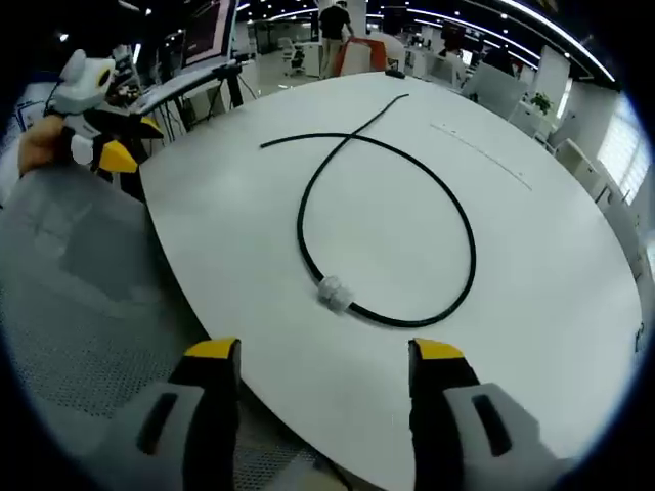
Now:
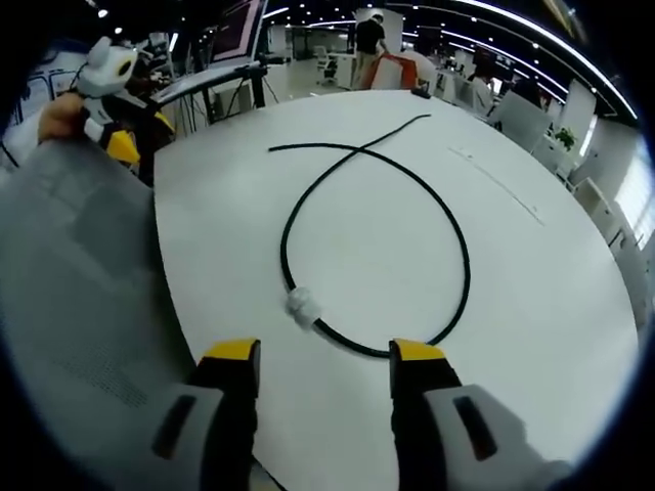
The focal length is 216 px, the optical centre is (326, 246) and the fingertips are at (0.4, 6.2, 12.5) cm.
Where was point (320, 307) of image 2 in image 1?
[352, 292]
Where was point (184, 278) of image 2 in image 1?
[199, 287]
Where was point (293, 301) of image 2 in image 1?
[324, 290]
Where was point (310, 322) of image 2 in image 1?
[345, 307]
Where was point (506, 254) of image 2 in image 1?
[502, 223]
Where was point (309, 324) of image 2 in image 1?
[343, 309]
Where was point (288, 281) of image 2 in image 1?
[314, 273]
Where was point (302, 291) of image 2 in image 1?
[331, 279]
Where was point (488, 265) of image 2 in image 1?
[489, 235]
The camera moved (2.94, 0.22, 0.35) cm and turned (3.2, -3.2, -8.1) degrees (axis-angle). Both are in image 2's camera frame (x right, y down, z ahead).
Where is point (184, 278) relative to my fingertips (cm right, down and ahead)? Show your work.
In image 1: (199, 287)
Lens distortion: too large to triangulate
Estimated depth ≈ 19.3 cm
Right of the camera ≈ -15.2 cm
Down from the camera ≈ 3.5 cm
Offset = (right, down, depth) - fingertips = (-15.2, 3.5, 19.3) - (0.4, 6.2, 12.5) = (-15.6, -2.7, 6.8) cm
Is that point where the fingertips would close? no
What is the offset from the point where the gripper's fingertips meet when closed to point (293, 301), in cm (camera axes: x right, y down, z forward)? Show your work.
In image 1: (324, 290)
Lens distortion: small
With the camera's turn undone = (324, 290) rotated by (-3.2, 3.2, 8.1) degrees = (329, 303)
Parallax in x = 329 - 293 = 36 px
Pixels from centre = 329 - 326 = 3 px
Depth = (focal length × move right - pixels from centre × move ahead) / parallax = (216 × 2.94 - 3 × 0.35) / 36 = (635.04 - 1.05) / 36 = 633.99 / 36 = 17.6 cm
Right of the camera ≈ -2.8 cm
Down from the camera ≈ 4.6 cm
Offset = (right, down, depth) - fingertips = (-2.8, 4.6, 17.6) - (0.4, 6.2, 12.5) = (-3.2, -1.6, 5.1) cm
Is that point where the fingertips would close? no
